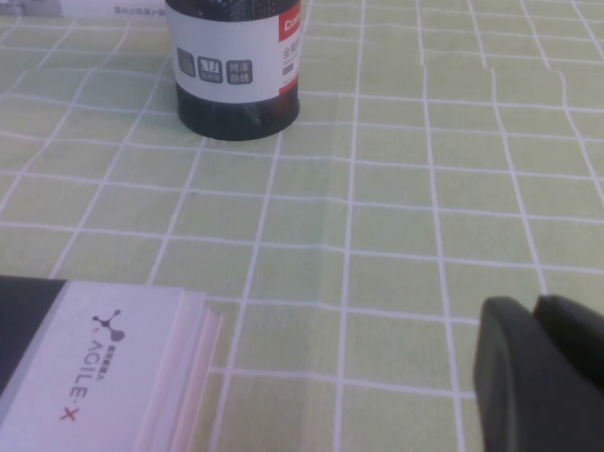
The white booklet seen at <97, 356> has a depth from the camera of 9in.
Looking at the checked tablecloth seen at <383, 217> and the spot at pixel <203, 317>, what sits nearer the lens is the spot at pixel <203, 317>.
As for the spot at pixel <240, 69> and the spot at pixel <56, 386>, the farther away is the spot at pixel <240, 69>.
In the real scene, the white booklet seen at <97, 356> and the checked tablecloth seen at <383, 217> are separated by 6in, point to point.
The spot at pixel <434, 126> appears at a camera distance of 16in.
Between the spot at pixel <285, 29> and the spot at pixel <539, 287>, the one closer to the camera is the spot at pixel <539, 287>.
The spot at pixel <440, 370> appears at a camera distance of 10in.
